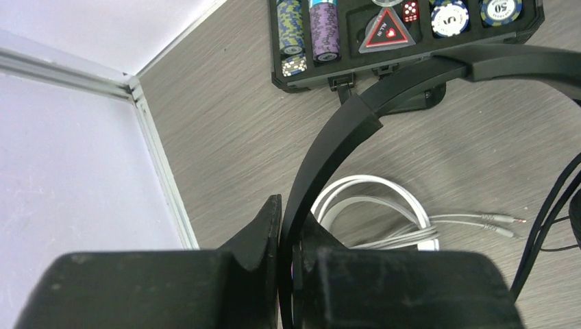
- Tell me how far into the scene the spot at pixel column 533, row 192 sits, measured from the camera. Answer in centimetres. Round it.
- 36cm
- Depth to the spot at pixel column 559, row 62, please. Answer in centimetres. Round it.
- 8cm
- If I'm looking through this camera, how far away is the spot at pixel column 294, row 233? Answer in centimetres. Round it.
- 10cm
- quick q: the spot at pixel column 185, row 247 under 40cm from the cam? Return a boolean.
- False
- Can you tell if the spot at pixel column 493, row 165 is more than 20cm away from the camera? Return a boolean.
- True
